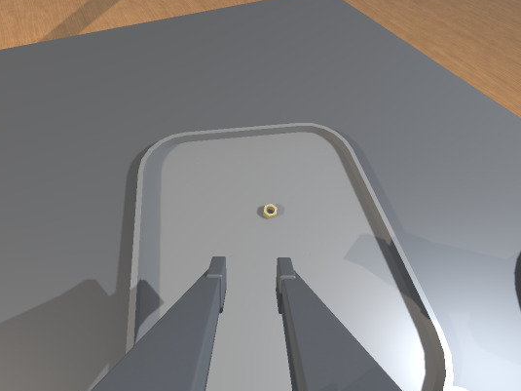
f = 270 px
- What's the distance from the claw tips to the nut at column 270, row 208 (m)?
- About 0.097m
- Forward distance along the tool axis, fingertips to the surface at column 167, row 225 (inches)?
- About 3.2in
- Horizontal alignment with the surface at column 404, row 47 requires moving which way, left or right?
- Right
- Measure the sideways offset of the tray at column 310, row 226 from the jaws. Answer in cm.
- Right 4.4cm
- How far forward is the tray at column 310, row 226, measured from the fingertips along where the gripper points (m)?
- About 0.089m
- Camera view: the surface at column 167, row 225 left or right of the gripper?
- Left
